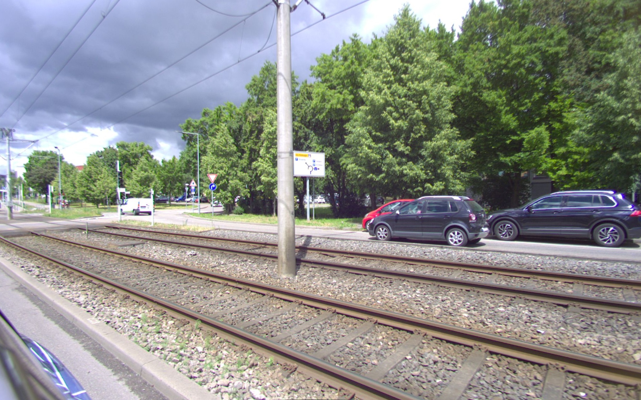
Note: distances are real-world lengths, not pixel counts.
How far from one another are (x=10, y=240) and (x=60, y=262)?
10.3 metres

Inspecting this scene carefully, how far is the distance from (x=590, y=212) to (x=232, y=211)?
37.9m

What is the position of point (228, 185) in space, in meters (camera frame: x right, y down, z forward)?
(-8.22, -1.21, 31.60)

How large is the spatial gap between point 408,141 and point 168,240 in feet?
38.7

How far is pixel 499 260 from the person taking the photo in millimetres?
7391

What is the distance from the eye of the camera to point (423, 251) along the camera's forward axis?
28.7ft

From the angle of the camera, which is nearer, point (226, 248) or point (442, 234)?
point (442, 234)

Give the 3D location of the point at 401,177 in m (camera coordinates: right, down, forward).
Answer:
(4.20, -1.03, 16.20)

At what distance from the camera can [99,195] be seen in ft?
155

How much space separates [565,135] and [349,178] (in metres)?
11.1

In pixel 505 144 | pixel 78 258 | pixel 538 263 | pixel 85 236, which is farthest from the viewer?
pixel 505 144

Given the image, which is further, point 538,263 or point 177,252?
point 177,252

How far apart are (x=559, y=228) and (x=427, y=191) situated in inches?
301

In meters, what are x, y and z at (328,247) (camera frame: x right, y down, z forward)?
(0.40, 1.48, 10.50)

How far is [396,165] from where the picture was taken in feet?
52.3

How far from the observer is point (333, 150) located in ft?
92.5

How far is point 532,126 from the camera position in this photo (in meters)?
18.5

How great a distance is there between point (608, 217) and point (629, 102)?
15.4 ft

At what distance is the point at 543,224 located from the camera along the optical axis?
10637 millimetres

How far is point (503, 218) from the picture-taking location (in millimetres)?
9146

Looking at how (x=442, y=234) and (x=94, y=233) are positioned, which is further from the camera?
(x=94, y=233)

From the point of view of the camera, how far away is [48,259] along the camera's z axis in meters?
9.30

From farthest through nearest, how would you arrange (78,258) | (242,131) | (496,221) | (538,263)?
(242,131)
(78,258)
(496,221)
(538,263)
